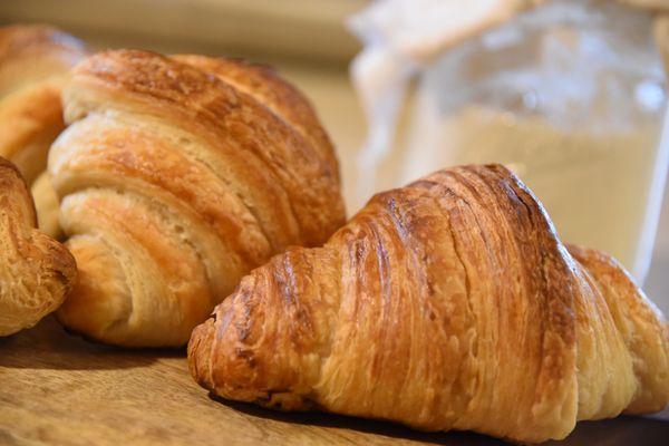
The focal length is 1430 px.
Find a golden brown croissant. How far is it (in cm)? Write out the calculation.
Location: (181, 188)
Endpoints: (67, 325), (277, 77)
Apparent size = √((277 − 67)² + (325 − 77)²) = 325 px
Actual size ≈ 10.0 cm
Depth = focal length × actual size ÷ apparent size = 1430 × 10.0 ÷ 325 = 44.0 cm
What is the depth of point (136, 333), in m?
0.435
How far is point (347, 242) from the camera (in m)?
0.421
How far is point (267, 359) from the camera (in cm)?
39.3
